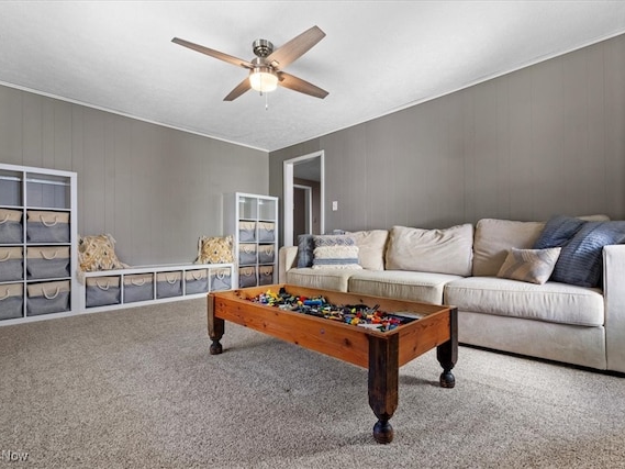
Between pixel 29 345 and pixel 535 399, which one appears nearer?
pixel 535 399

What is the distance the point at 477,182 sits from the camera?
120 inches

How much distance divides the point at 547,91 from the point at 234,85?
2.78m

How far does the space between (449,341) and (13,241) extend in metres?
3.63

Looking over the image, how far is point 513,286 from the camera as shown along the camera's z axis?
197cm

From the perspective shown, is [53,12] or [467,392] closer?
[467,392]

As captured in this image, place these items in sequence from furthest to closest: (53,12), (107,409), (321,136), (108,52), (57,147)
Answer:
1. (321,136)
2. (57,147)
3. (108,52)
4. (53,12)
5. (107,409)

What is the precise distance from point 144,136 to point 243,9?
2533 millimetres

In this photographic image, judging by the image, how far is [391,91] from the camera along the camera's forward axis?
3.23 metres

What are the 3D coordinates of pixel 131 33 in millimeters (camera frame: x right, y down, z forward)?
(-1299, -1444, 2320)

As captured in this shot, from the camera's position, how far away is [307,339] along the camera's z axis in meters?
1.45

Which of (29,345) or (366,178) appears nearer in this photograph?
(29,345)

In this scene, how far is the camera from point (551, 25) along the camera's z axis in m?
2.23

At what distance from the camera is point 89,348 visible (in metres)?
2.21

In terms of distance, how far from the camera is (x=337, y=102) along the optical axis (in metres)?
3.50

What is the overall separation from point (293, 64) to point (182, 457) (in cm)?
277

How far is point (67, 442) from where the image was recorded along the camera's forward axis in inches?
46.7

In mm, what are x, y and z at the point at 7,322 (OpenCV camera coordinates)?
(-2663, 768, 2842)

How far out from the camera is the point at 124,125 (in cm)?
383

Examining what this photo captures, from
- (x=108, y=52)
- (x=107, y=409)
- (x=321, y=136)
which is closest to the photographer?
(x=107, y=409)

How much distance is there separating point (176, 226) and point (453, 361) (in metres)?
3.76

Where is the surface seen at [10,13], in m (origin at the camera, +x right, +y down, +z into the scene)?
(-1.98, -1.45, 2.13)

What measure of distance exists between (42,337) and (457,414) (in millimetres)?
2893
